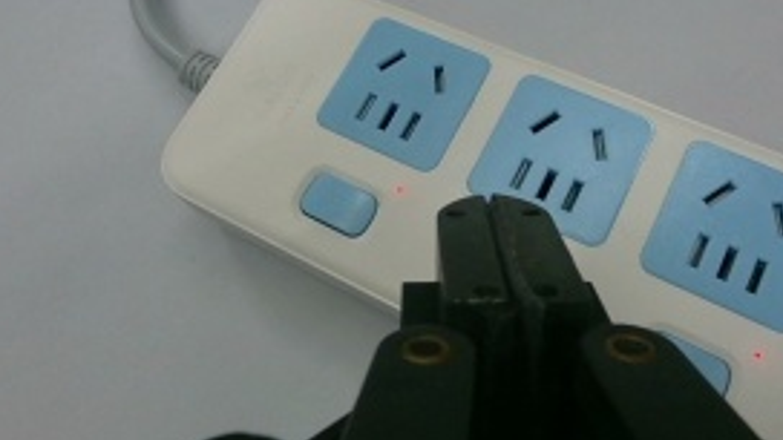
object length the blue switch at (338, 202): 1.8 cm
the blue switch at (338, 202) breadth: 1.2 cm
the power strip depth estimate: 15.3 cm
